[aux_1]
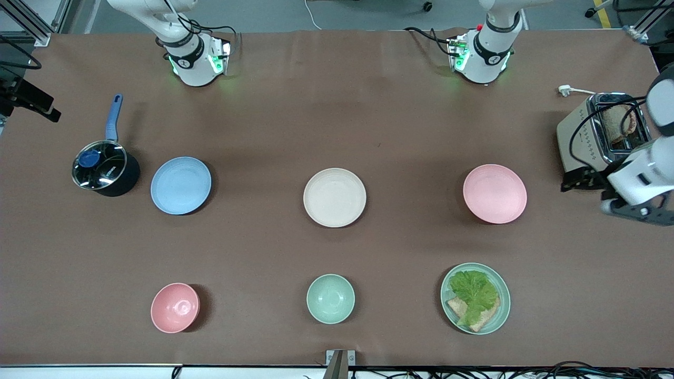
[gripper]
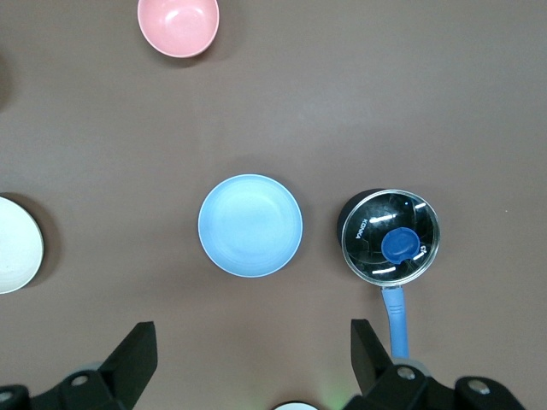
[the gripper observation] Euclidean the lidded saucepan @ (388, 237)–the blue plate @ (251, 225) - 26 cm.
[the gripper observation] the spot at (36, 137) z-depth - 64 cm.
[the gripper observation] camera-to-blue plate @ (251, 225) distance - 66 cm.
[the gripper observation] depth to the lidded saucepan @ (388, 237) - 55 cm.
